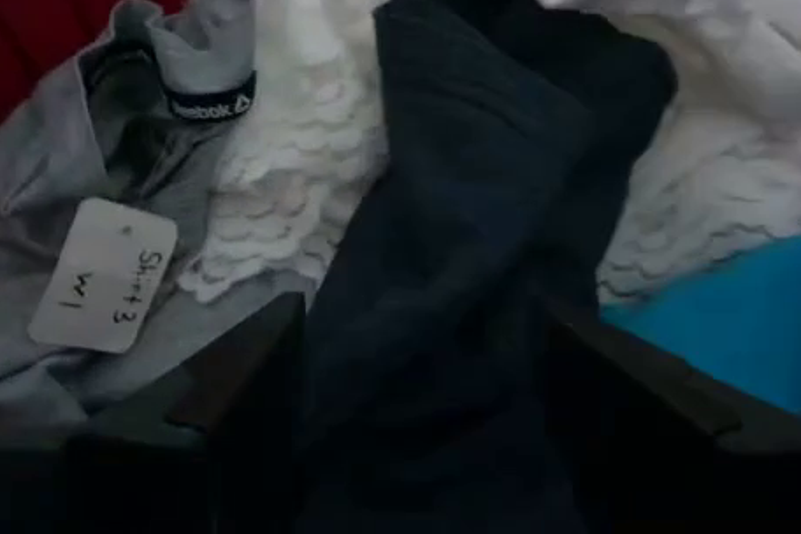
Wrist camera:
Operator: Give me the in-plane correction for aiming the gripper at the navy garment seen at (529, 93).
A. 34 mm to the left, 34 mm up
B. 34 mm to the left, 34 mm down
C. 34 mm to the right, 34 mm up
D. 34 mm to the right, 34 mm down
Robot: C
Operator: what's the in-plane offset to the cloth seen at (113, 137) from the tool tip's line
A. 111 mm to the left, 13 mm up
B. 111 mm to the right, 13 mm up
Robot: A
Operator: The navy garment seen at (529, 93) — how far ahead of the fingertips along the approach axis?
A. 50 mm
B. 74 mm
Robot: B
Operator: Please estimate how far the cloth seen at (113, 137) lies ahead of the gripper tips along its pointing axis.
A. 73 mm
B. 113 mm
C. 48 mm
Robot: B
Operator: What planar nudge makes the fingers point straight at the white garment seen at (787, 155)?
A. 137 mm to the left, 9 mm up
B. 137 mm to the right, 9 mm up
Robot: B
